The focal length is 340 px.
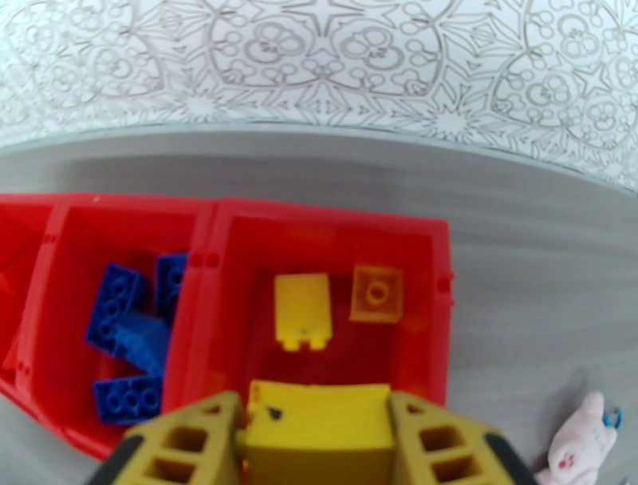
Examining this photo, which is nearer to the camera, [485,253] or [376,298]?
[376,298]

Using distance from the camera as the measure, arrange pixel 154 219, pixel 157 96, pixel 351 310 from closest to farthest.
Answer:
pixel 154 219 → pixel 351 310 → pixel 157 96

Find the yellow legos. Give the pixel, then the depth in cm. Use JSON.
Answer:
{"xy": [302, 310], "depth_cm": 18.9}

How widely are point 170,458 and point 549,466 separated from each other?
0.27m

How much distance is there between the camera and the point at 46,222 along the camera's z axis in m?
0.20

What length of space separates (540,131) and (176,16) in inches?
13.56

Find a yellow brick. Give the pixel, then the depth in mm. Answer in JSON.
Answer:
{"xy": [319, 435], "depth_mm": 72}

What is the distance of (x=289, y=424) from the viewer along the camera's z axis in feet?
0.25

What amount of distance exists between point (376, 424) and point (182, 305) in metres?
0.11

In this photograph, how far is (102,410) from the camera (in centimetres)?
17.2

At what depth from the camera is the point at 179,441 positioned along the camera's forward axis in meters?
0.07

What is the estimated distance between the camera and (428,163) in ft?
0.88

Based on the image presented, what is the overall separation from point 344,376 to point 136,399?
14.2cm

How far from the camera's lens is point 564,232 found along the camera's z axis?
241 mm

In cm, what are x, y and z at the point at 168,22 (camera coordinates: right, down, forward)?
(-11.8, -17.8, 20.0)

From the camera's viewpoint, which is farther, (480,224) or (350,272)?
(480,224)

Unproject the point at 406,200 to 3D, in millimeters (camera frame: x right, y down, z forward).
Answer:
(71, -35, 255)

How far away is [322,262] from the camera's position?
205mm

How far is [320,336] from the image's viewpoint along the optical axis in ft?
0.60
